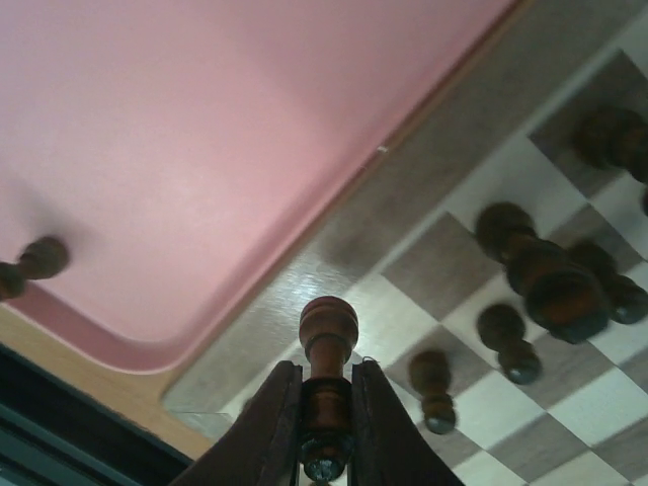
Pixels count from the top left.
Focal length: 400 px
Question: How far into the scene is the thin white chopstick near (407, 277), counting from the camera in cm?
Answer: Not found

Question: Range to the chessboard near (405, 208) in cm?
Answer: ~12.7 centimetres

